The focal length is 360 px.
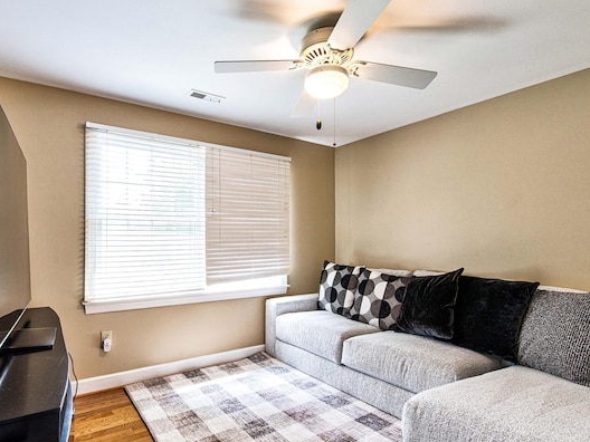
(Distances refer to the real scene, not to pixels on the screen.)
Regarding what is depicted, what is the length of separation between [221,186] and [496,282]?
7.69 ft

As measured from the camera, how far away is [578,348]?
1.99m

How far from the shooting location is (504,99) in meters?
2.87

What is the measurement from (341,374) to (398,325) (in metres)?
0.58

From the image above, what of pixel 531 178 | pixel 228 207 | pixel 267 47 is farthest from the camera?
pixel 228 207

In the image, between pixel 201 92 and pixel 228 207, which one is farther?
pixel 228 207

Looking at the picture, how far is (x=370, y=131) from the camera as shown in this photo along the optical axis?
3.80 meters

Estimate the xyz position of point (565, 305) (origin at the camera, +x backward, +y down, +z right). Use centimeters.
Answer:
(-215, 48, 153)

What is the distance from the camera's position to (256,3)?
1.71 meters

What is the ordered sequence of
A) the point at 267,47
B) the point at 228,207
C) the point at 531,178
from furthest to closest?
the point at 228,207
the point at 531,178
the point at 267,47

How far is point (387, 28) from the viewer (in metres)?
1.95

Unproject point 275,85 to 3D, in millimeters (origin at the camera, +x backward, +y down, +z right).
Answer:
(-2643, -1006, -151)

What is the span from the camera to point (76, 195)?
2.63 meters

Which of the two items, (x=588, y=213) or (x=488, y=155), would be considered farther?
(x=488, y=155)

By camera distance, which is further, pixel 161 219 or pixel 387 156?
pixel 387 156

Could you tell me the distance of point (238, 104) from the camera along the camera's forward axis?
3002mm

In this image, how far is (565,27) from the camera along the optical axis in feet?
6.57

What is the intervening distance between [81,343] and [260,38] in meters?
2.50

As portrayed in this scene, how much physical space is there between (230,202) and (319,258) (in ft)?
4.37

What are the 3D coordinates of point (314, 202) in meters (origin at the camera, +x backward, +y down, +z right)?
(-4.18, -0.22, 0.22)

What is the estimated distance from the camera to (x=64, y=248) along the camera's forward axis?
2.57m

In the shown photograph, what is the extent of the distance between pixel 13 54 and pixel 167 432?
98.3 inches

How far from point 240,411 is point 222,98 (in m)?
2.34
